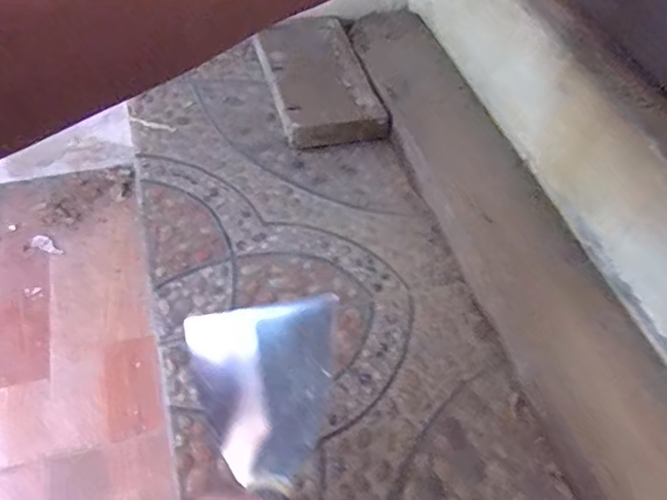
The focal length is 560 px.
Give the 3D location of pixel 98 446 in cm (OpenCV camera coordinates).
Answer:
(-24.3, 20.3, 57.9)

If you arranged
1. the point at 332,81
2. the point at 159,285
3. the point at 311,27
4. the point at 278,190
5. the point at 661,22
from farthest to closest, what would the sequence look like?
the point at 311,27 > the point at 332,81 > the point at 278,190 > the point at 159,285 > the point at 661,22

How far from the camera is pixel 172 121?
0.60 metres

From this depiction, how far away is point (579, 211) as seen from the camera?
49.7 cm

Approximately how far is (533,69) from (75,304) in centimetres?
56.4

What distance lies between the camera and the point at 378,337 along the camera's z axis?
47.1 cm

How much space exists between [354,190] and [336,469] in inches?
10.84

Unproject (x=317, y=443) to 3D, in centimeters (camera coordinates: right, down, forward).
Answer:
(-1.2, 14.2, 41.2)

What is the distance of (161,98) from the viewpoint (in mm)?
632

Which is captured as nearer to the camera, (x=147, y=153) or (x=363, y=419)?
(x=363, y=419)

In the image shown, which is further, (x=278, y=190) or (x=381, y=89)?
(x=381, y=89)

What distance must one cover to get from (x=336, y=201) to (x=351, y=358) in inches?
6.80

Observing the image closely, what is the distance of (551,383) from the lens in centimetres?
42.0

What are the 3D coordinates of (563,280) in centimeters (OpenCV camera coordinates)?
(19.0, 2.5, 46.5)

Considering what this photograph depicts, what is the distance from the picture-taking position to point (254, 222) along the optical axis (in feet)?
1.74

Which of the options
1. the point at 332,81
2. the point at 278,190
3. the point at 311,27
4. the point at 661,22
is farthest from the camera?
the point at 311,27

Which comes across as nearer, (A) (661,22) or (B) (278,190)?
(A) (661,22)

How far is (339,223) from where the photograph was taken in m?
0.54

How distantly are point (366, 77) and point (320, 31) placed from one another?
0.11 meters

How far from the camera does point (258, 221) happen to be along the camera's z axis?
534mm

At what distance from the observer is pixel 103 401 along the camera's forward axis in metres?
0.60

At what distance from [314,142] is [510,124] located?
201mm

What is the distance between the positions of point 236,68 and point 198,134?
120 millimetres
